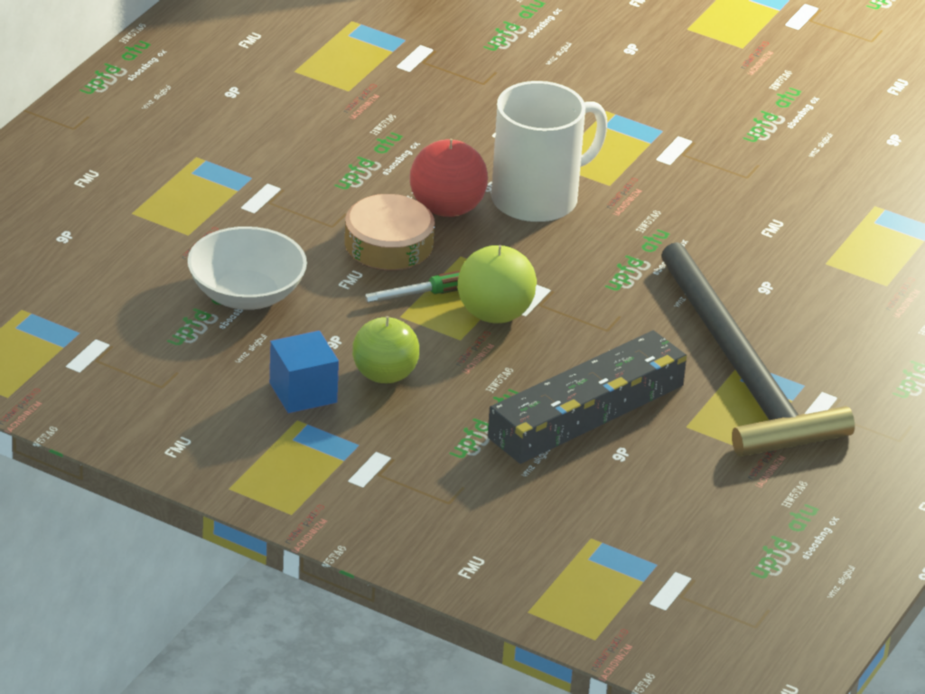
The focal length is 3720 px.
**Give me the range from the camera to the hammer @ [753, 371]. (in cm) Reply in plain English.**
Estimated at 340 cm.

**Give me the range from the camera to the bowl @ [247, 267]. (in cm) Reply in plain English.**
Estimated at 352 cm.

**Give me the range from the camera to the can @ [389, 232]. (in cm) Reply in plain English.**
Estimated at 352 cm.

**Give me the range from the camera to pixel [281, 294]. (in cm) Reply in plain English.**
Estimated at 345 cm.

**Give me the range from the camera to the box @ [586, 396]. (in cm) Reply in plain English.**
Estimated at 334 cm.

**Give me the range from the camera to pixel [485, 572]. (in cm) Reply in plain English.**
Estimated at 320 cm.

